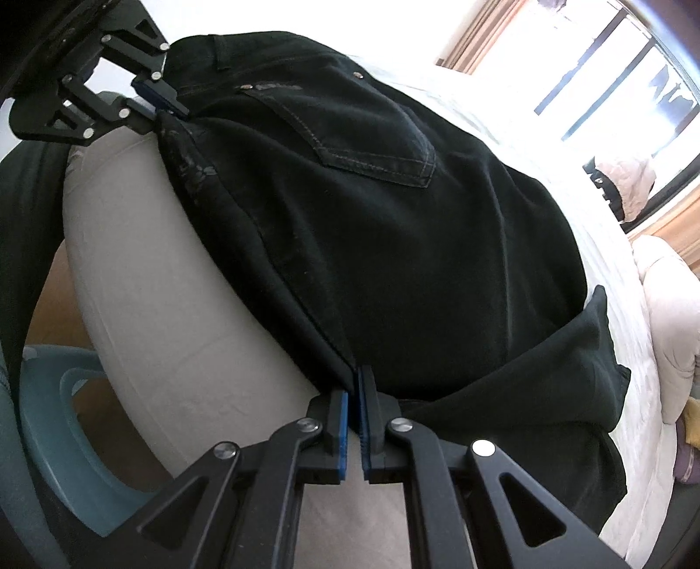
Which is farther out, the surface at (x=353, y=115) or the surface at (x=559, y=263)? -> surface at (x=559, y=263)
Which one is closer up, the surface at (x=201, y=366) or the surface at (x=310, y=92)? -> surface at (x=201, y=366)
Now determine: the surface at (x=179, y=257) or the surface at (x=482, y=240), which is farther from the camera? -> surface at (x=482, y=240)
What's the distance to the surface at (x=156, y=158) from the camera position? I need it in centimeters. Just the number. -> 11.5
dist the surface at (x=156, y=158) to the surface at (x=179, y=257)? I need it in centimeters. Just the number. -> 7.9
